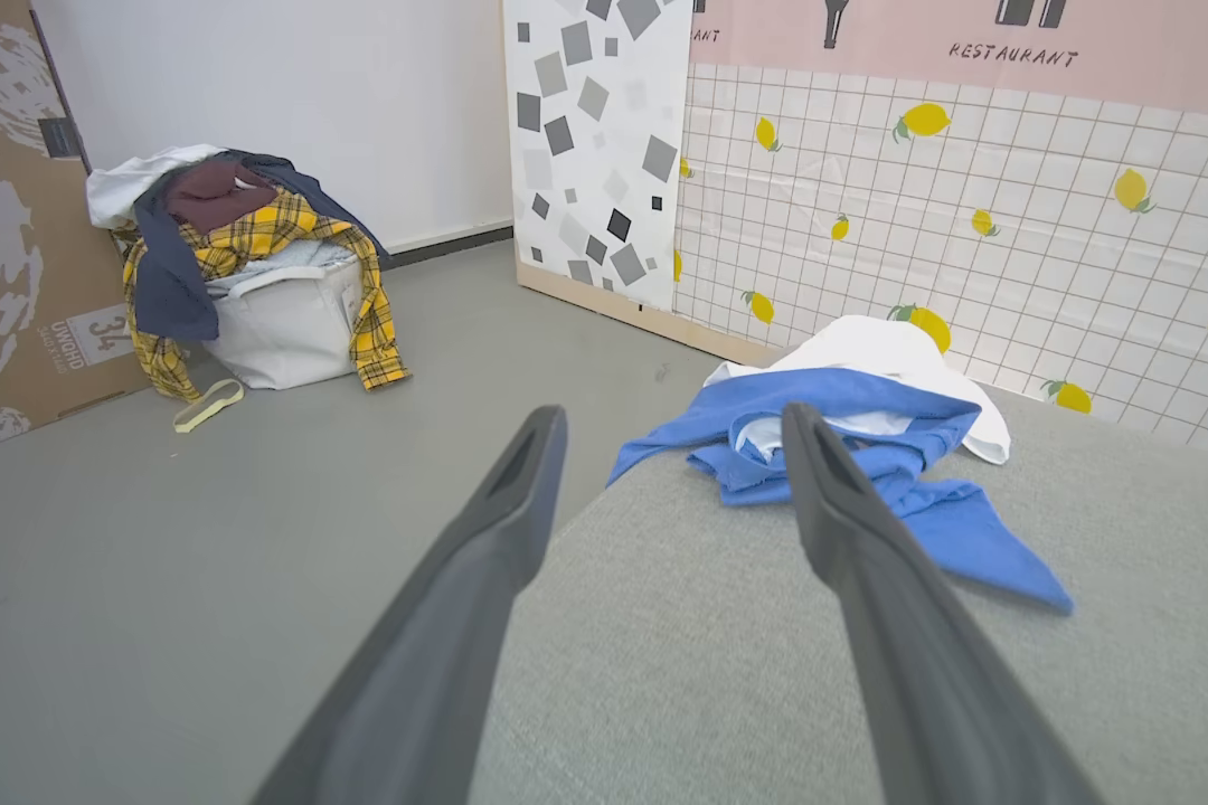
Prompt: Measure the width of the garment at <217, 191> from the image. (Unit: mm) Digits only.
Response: 149

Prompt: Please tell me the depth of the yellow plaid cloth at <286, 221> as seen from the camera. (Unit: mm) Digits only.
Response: 989

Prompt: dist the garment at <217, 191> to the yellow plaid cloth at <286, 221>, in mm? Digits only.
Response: 113

